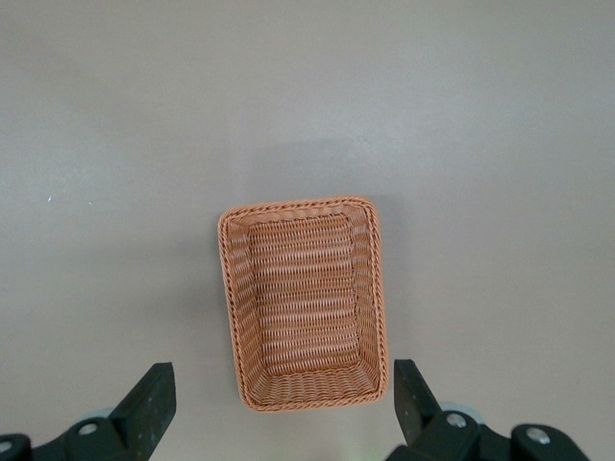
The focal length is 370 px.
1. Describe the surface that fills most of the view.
It is a plain, smooth, light grey surface.
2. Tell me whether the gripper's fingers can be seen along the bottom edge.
Yes, dark gripper fingers can be seen along the bottom edge.
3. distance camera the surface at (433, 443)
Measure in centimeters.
about 9.4 centimeters
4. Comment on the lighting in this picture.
The lighting is soft and diffuse, with faint shadows and a gentle sheen on the surface.
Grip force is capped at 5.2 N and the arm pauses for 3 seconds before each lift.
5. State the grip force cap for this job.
5.2 N
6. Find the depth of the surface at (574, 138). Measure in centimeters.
about 59.4 centimeters
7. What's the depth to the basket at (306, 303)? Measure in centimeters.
about 63.8 centimeters
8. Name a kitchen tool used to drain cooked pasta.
A colander
